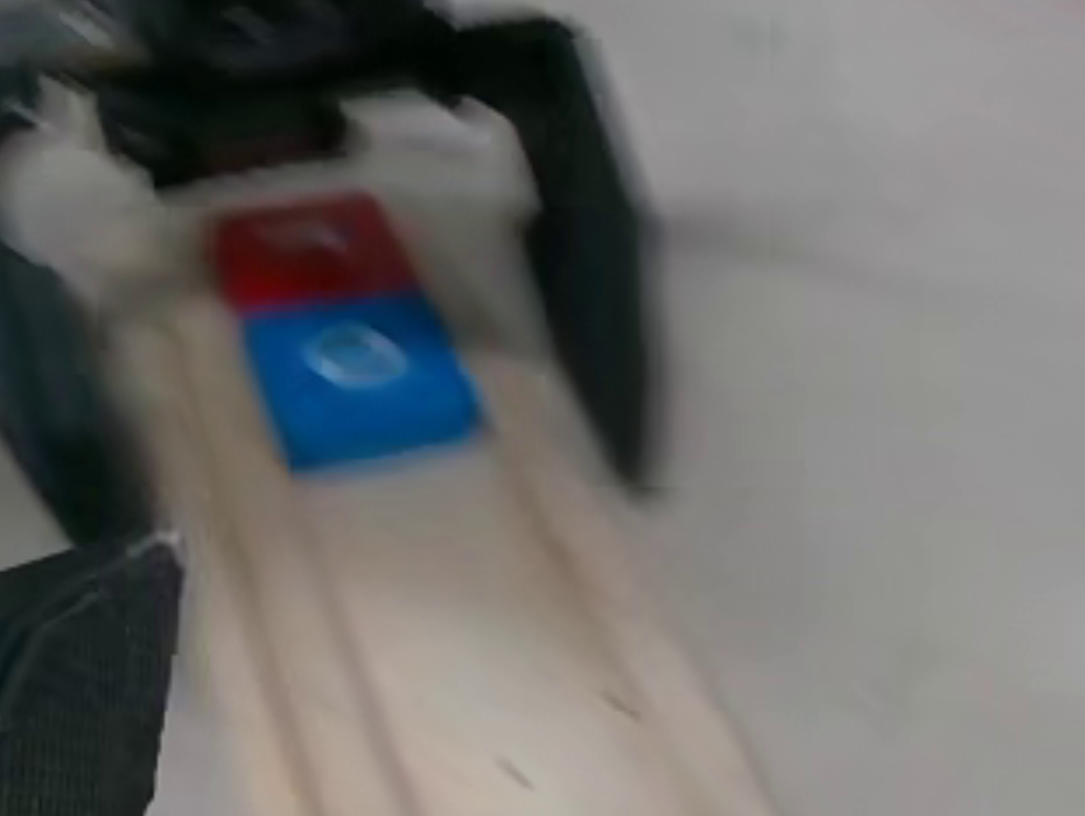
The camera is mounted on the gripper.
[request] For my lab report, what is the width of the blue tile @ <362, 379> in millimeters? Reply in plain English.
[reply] The physical width of the blue tile @ <362, 379> comes out to 30 millimeters.
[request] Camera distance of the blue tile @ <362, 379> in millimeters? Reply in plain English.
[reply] As far as I can tell, the blue tile @ <362, 379> is 211 millimeters from the camera.
